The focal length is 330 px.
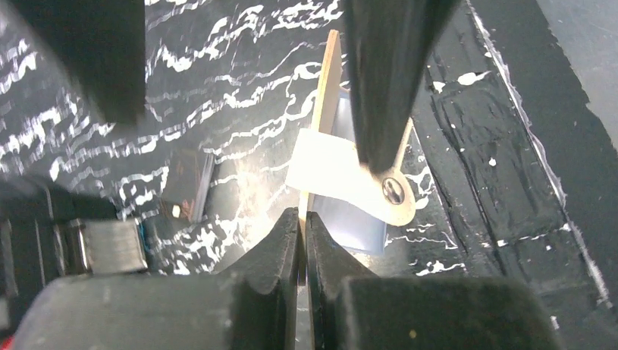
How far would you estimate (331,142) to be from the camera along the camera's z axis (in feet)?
0.398

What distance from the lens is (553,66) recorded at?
1.034 feet

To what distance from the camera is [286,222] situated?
0.123 m

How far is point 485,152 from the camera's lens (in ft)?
1.070

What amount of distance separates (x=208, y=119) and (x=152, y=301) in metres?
0.429

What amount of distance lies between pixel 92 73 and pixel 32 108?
24.57 inches

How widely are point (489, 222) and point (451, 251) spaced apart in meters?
0.047

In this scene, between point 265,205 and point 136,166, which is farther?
point 136,166

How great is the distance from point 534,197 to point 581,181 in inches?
1.57

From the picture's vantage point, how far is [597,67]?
304mm

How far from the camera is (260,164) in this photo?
399 millimetres

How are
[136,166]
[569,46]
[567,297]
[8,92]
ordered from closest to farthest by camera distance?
[567,297], [569,46], [136,166], [8,92]

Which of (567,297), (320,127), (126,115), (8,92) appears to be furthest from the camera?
(8,92)

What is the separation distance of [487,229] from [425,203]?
63 mm

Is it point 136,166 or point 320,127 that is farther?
point 136,166

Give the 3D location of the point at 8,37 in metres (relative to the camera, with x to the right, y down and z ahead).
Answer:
(-0.564, -0.258, 0.606)

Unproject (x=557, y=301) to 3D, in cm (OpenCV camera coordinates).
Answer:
(22.1, 11.2, 28.9)

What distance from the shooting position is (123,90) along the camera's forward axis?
0.332ft

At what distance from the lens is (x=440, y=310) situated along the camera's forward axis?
31mm

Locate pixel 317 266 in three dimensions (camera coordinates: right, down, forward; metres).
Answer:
(0.002, 0.023, 0.083)

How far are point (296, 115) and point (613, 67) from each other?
1.018 ft

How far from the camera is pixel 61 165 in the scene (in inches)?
20.02

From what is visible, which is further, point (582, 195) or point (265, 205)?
point (265, 205)
